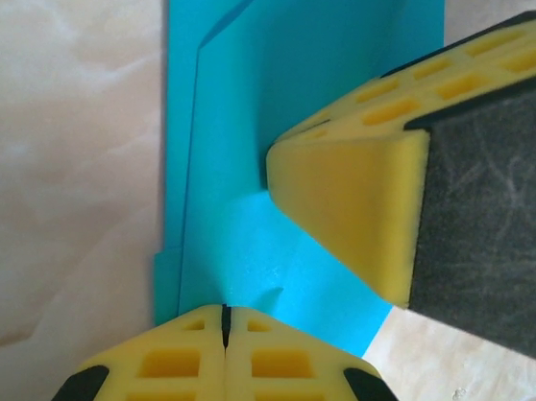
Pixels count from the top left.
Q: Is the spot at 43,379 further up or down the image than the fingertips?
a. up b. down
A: b
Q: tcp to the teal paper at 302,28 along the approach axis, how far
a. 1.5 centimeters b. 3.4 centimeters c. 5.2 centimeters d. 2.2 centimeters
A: b
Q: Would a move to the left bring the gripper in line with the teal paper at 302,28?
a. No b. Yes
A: a
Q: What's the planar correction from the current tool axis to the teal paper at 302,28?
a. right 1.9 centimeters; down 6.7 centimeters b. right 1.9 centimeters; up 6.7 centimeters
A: b
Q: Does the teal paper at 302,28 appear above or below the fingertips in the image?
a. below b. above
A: b
